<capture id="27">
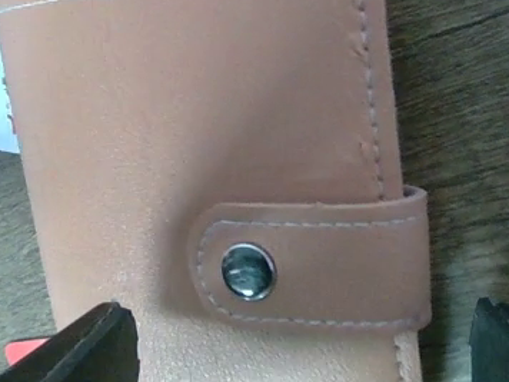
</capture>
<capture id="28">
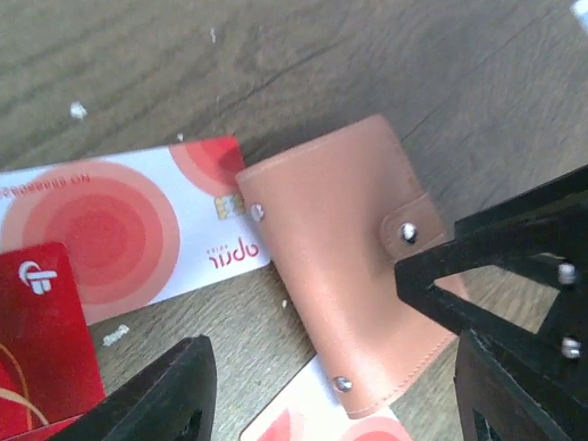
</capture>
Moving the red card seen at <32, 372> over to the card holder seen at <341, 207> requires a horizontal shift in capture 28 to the right.
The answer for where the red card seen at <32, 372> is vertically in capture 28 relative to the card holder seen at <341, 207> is down.
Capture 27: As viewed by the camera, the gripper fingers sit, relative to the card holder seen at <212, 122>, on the right.
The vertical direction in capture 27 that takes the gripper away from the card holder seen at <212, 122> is down.
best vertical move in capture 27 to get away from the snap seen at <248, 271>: down
